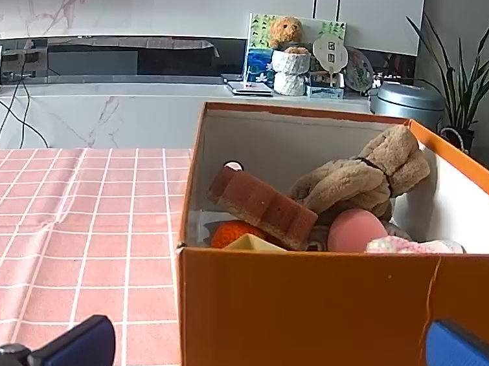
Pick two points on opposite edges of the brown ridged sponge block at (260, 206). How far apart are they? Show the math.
Actual size ≈ 9.0 cm
Endpoints: (214, 178), (309, 237)
Size in the image = sqrt((309 - 214)^2 + (237 - 178)^2) = 112 px
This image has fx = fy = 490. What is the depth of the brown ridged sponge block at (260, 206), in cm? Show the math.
Distance = focal length * actual size / size in the image = 490 * 9.0 / 112 = 39.4 cm
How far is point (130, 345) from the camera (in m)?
0.299
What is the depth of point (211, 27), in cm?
176.7
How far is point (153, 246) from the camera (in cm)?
42.0
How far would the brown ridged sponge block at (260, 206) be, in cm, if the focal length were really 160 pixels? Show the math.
Distance = focal length * actual size / size in the image = 160 * 9.0 / 112 = 12.9 cm
